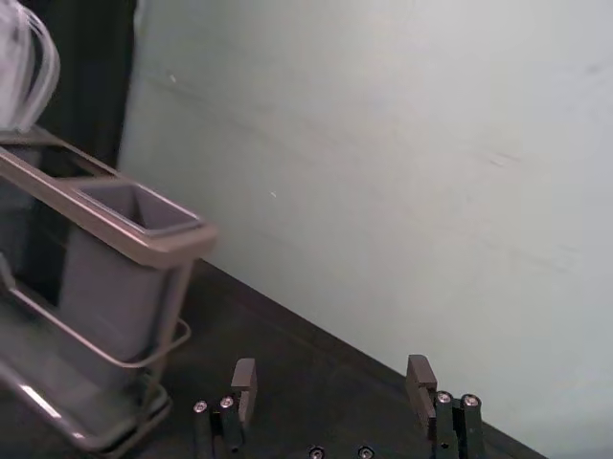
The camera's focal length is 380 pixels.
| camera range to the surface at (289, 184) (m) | 0.780 |
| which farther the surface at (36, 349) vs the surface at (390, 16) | surface at (390, 16) |
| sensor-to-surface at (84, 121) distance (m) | 0.855 |
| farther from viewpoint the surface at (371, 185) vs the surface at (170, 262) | surface at (371, 185) |
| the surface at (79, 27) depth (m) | 0.773 |
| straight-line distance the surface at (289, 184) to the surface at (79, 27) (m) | 0.544 |
